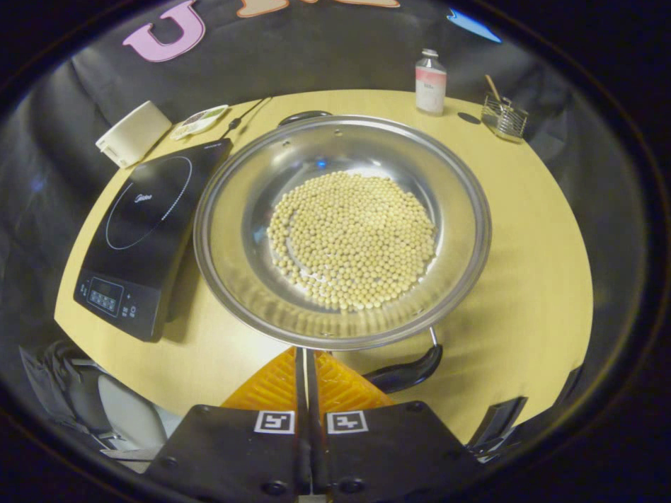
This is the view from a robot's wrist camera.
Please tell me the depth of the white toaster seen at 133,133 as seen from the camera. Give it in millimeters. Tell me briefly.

Estimated at 343 millimetres.

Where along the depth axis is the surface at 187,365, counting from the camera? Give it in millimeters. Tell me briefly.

Depth: 193 millimetres.

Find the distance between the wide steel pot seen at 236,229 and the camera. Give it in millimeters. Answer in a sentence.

It's about 222 millimetres away.

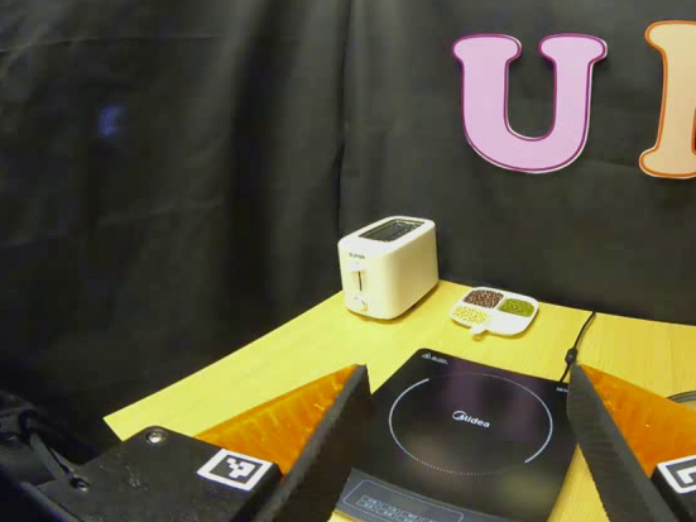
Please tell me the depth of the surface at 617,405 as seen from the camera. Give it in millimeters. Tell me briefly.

Estimated at 102 millimetres.

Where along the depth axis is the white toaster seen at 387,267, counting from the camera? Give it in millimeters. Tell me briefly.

Depth: 699 millimetres.

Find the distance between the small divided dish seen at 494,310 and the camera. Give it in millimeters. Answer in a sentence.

It's about 734 millimetres away.

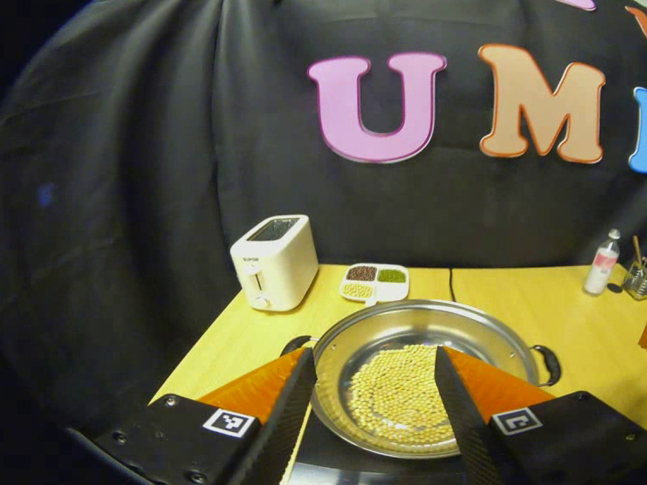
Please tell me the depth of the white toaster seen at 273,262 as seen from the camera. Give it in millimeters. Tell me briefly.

Estimated at 500 millimetres.

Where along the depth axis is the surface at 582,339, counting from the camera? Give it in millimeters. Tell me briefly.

Depth: 312 millimetres.

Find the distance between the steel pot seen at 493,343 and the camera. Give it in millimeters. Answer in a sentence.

It's about 309 millimetres away.

